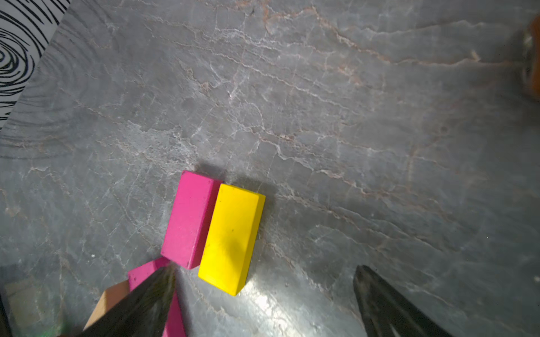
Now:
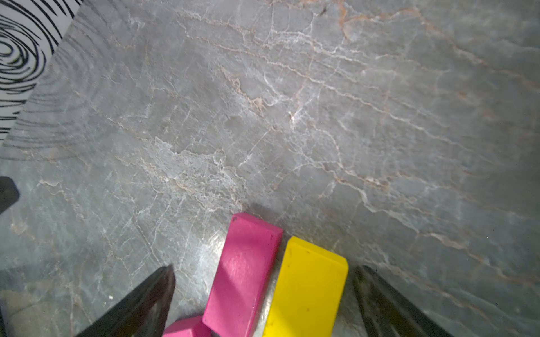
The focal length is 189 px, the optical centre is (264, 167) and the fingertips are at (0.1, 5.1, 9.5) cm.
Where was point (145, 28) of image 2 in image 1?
[119, 31]
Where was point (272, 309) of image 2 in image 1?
[209, 235]
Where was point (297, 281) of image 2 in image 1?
[226, 211]
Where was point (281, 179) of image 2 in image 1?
[222, 143]
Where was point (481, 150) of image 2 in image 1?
[352, 107]
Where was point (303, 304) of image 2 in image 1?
[229, 227]
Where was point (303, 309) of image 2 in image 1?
[229, 230]
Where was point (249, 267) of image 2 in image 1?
[194, 207]
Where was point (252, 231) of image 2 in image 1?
[195, 180]
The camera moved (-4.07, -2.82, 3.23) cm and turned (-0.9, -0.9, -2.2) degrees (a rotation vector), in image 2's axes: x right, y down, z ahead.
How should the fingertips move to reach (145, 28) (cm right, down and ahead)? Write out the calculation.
In image 1: (119, 31)
Lens distortion: small
Corrected for the turn = (119, 31) rotated by (0.9, 0.9, 2.2) degrees = (127, 23)
Disparity in x = 127 − 145 = -18 px
Pixels from centre = 127 − 264 = -137 px
Depth = (focal length × move right − pixels from centre × move ahead) ÷ disparity = (189 × (-4.07) − (-137) × 3.23) ÷ (-18) = (-769.23 − (-442.51)) ÷ (-18) = -326.72 ÷ (-18) = 18.2 cm
Right of the camera ≈ -11.5 cm
Down from the camera ≈ -12.6 cm
From the fingertips = (right, down, depth) − fingertips = (-11.5, -12.6, 18.2) − (0.1, 5.1, 9.5) = (-11.6, -17.7, 8.7) cm
Between the fingers? no
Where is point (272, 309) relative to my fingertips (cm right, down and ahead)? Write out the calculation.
In image 1: (209, 235)
Lens distortion: small
Corrected for the turn = (209, 235) rotated by (0.9, 0.9, 2.2) degrees = (210, 229)
Disparity in y = 229 − 309 = -80 px
Pixels from centre = 229 − 167 = 62 px
Depth = (focal length × move down − pixels from centre × move ahead) ÷ disparity = (189 × (-2.82) − 62 × 3.23) ÷ (-80) = (-532.98 − 200.26) ÷ (-80) = -733.24 ÷ (-80) = 9.2 cm
Right of the camera ≈ 0.4 cm
Down from the camera ≈ 6.4 cm
From the fingertips = (right, down, depth) − fingertips = (0.4, 6.4, 9.2) − (0.1, 5.1, 9.5) = (0.3, 1.3, -0.3) cm
Between the fingers? maybe
